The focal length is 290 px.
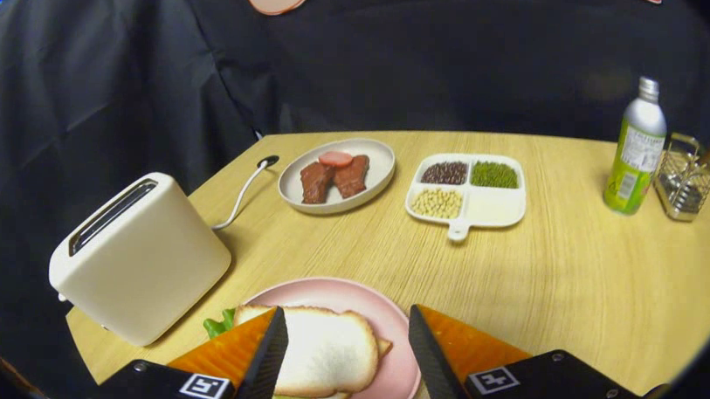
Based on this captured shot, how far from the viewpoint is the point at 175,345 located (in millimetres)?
264

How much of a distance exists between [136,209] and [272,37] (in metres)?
0.804

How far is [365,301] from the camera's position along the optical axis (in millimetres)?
260

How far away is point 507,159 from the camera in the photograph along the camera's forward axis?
0.396m

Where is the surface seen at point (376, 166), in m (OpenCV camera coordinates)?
(0.038, -0.066, 0.492)

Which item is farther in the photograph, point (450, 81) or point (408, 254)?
point (450, 81)

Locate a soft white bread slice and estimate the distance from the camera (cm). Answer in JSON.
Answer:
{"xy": [327, 350], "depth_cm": 21.5}

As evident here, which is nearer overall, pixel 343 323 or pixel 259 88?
pixel 343 323

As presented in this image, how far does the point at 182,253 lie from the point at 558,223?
0.449 metres

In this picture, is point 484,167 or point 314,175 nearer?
point 484,167

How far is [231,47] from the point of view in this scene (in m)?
0.883

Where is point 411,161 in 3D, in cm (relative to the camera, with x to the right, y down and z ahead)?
(10.0, -7.7, 49.3)

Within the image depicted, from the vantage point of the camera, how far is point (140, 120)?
80.0 centimetres

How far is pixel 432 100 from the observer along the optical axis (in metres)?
0.638

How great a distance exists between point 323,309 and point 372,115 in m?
0.676

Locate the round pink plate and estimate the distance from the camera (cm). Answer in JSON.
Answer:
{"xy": [389, 394], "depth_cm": 18.0}

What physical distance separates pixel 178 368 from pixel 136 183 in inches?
13.77

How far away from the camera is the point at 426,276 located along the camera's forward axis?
29.2 cm

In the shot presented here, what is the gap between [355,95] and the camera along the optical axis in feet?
2.542
